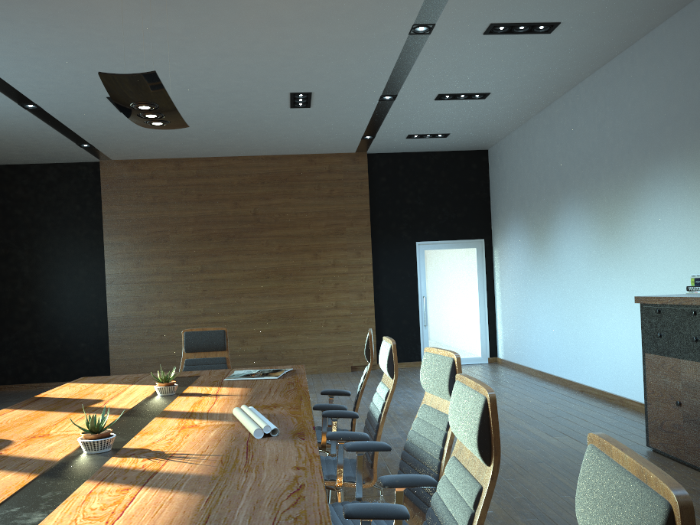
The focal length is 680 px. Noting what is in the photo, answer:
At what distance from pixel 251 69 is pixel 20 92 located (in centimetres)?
260

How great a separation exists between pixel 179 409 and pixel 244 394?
508 mm

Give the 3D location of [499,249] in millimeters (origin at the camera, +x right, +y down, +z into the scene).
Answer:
(2522, -222, 11426)

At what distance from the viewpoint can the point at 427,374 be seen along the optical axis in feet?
9.78

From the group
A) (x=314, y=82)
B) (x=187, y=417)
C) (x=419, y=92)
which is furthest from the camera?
(x=419, y=92)

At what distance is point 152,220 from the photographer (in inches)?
443

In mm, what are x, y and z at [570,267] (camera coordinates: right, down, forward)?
(2786, 65, 8582)

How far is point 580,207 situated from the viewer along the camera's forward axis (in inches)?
324

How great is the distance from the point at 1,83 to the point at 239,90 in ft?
8.08

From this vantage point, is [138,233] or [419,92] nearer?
[419,92]

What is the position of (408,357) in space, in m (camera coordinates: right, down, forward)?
(1.02, 1.64, 11.62)

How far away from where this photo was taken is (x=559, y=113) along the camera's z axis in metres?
8.78

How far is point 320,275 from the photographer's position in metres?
11.5

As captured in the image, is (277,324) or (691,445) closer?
(691,445)

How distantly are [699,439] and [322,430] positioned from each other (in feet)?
8.72

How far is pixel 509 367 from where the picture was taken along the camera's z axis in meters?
11.0

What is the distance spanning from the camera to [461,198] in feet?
38.8

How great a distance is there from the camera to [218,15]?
225 inches

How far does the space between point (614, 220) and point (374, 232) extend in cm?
494

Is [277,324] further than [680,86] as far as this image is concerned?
Yes

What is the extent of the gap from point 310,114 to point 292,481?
7359 millimetres

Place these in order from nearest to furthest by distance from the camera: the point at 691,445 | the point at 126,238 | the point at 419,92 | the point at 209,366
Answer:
1. the point at 691,445
2. the point at 209,366
3. the point at 419,92
4. the point at 126,238

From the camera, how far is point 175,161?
1133cm
